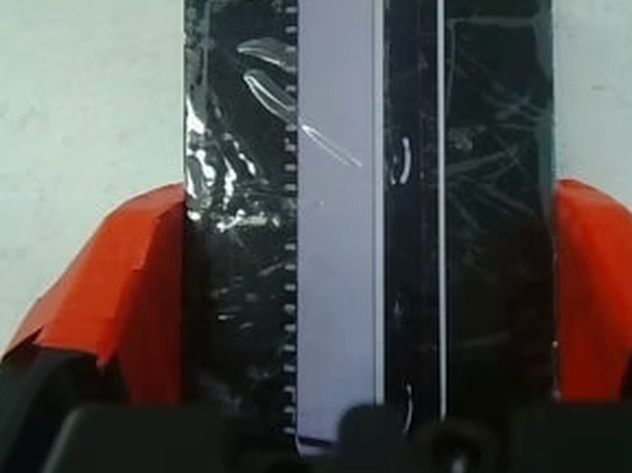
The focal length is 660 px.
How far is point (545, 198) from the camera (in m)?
0.11
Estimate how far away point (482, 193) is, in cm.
11.0
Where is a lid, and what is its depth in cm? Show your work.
Position in the image: (366, 38)
Opposite edges: (187, 116), (550, 113)
Span in pixels = √((550 − 187)² + (116 − 113)²) = 363 px
True span ≈ 6.2 cm
Depth = focal length × true span / span in pixels = 660 × 6.2 / 363 = 11.3 cm
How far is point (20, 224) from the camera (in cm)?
13.1
